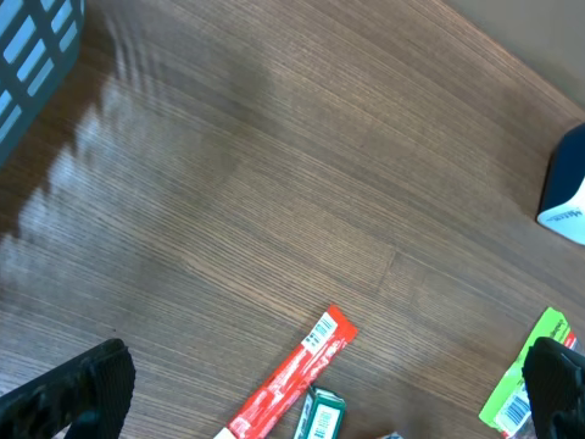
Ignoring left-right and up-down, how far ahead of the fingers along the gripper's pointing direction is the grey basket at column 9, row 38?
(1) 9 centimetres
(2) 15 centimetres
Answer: 2
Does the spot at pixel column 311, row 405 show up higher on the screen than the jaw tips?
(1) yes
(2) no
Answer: 2
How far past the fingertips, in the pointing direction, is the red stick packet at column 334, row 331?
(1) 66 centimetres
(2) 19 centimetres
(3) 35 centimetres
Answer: 2
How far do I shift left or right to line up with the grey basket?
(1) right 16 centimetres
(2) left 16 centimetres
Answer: 2
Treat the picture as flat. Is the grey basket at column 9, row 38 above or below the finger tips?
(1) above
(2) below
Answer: 1
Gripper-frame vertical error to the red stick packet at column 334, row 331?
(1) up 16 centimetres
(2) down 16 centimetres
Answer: 2
